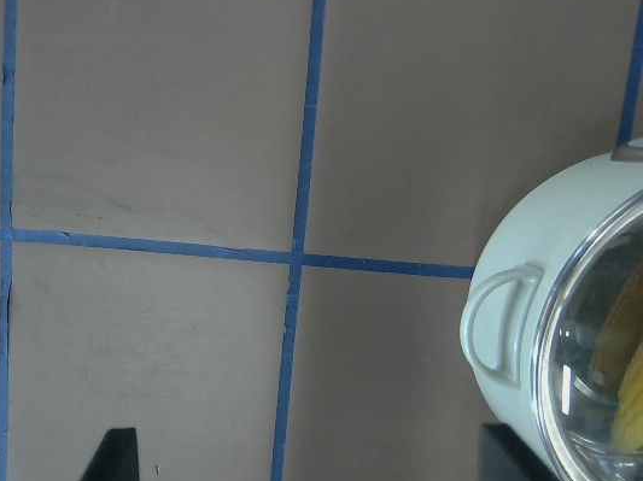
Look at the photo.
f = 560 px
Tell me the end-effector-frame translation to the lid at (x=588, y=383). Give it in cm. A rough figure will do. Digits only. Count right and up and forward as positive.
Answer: (+22, -7, +23)
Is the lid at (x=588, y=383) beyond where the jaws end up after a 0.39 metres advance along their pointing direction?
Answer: No.
